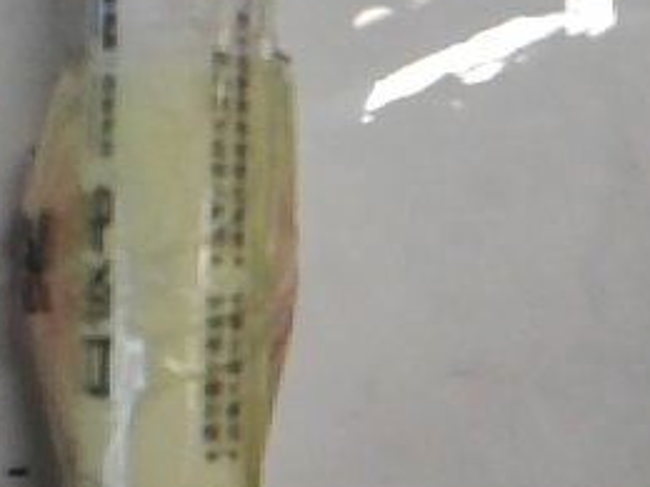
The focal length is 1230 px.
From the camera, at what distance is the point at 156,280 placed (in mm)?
96

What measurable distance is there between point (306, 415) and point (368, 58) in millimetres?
42

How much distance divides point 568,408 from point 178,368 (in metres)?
0.08

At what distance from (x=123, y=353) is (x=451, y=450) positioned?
68 mm

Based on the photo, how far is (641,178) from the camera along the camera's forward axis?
16.8 cm

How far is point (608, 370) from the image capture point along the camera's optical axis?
0.547 feet

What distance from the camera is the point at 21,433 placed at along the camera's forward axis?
0.12m

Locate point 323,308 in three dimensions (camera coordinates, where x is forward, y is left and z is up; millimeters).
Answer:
(144, 0, -8)

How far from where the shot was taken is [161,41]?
9.6 centimetres

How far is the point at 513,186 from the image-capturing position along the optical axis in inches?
6.22

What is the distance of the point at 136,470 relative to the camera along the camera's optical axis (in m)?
0.10

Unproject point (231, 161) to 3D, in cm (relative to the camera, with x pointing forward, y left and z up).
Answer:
(9.8, 0.7, 0.7)

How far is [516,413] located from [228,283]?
0.07 metres

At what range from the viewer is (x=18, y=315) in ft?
0.41

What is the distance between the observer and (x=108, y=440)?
9.6 cm

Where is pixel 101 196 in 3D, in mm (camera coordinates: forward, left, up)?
(96, 18, 4)
